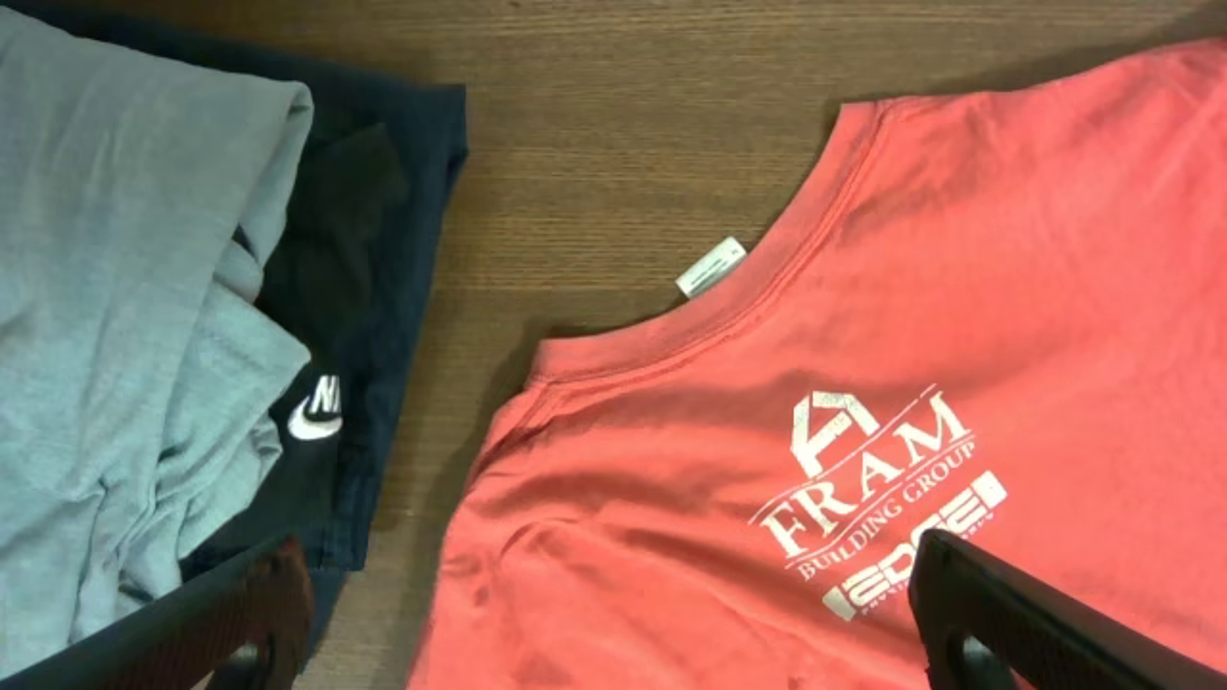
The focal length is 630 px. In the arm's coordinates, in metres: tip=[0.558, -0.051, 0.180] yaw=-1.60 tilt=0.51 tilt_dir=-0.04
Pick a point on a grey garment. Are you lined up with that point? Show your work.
Grey garment: at (150, 144)
Going straight down, the gripper lands at: (607, 446)
Error right in the image: about -0.147 m
Error up in the image: about 0.102 m
Image right, in the arm's axes = (cos(yaw), sin(yaw)) = (cos(-1.60), sin(-1.60)) = (-0.029, -1.000)
Image up, in the arm's axes = (-sin(yaw), cos(yaw)) = (1.000, -0.029)
Move = error right * image right + error up * image up = -0.147 * (-0.029, -1.000) + 0.102 * (1.000, -0.029) = (0.106, 0.144) m
Target = tip + move = (0.558, -0.051) + (0.106, 0.144) = (0.664, 0.093) m
Distance to move = sqrt(0.106^2 + 0.144^2) = 0.179 m
Lined up (within 0.02 m)? 0.179 >= 0.02, so no
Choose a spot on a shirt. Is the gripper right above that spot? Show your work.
Shirt: at (944, 367)
Going straight down, the gripper lands at: (607, 446)
Error right in the image: about 0.152 m
Error up in the image: about 0.036 m
Image right, in the arm's axes = (cos(yaw), sin(yaw)) = (cos(-1.60), sin(-1.60)) = (-0.029, -1.000)
Image up, in the arm's axes = (-sin(yaw), cos(yaw)) = (1.000, -0.029)
Move = error right * image right + error up * image up = 0.152 * (-0.029, -1.000) + 0.036 * (1.000, -0.029) = (0.032, -0.153) m
Target = tip + move = (0.558, -0.051) + (0.032, -0.153) = (0.590, -0.204) m
Distance to move = sqrt(0.032^2 + (-0.153)^2) = 0.156 m
Lined up (within 0.02 m)? 0.156 >= 0.02, so no
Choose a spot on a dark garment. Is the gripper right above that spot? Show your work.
Dark garment: at (351, 309)
Going straight down, the gripper lands at: (607, 446)
Error right in the image: about -0.100 m
Error up in the image: about 0.055 m
Image right, in the arm's axes = (cos(yaw), sin(yaw)) = (cos(-1.60), sin(-1.60)) = (-0.029, -1.000)
Image up, in the arm's axes = (-sin(yaw), cos(yaw)) = (1.000, -0.029)
Move = error right * image right + error up * image up = -0.100 * (-0.029, -1.000) + 0.055 * (1.000, -0.029) = (0.058, 0.098) m
Target = tip + move = (0.558, -0.051) + (0.058, 0.098) = (0.616, 0.047) m
Distance to move = sqrt(0.058^2 + 0.098^2) = 0.114 m
Lined up (within 0.02 m)? 0.114 >= 0.02, so no
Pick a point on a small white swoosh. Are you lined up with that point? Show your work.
Small white swoosh: at (309, 430)
Going straight down, the gripper lands at: (607, 446)
Error right in the image: about -0.113 m
Error up in the image: about 0.009 m
Image right, in the arm's axes = (cos(yaw), sin(yaw)) = (cos(-1.60), sin(-1.60)) = (-0.029, -1.000)
Image up, in the arm's axes = (-sin(yaw), cos(yaw)) = (1.000, -0.029)
Move = error right * image right + error up * image up = -0.113 * (-0.029, -1.000) + 0.009 * (1.000, -0.029) = (0.012, 0.113) m
Target = tip + move = (0.558, -0.051) + (0.012, 0.113) = (0.570, 0.062) m
Distance to move = sqrt(0.012^2 + 0.113^2) = 0.114 m
Lined up (within 0.02 m)? 0.114 >= 0.02, so no
